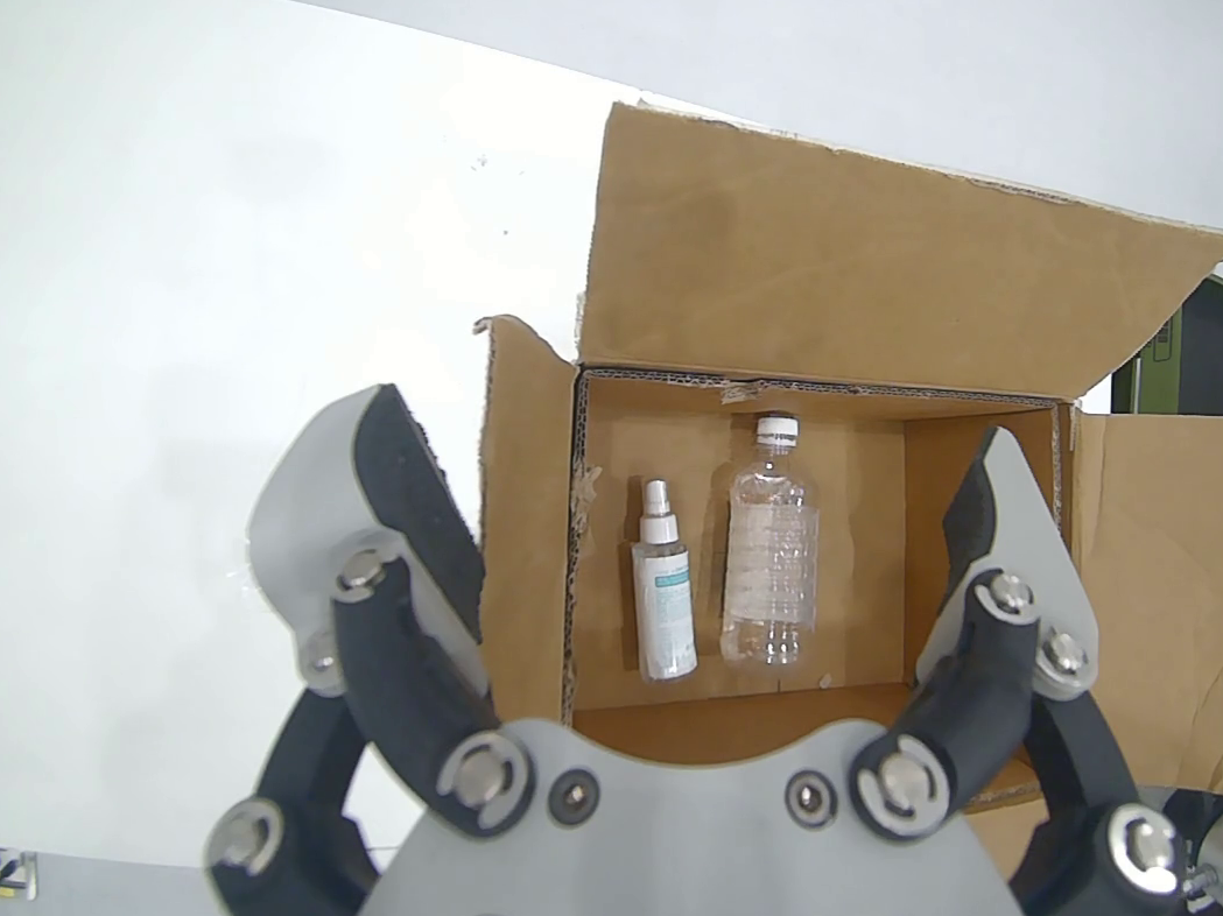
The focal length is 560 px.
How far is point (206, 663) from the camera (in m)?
0.337
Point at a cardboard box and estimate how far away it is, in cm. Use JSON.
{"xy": [906, 308], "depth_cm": 25.4}
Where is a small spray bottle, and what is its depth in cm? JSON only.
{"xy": [662, 564], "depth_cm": 38.1}
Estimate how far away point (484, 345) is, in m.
0.397
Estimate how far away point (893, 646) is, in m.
0.464
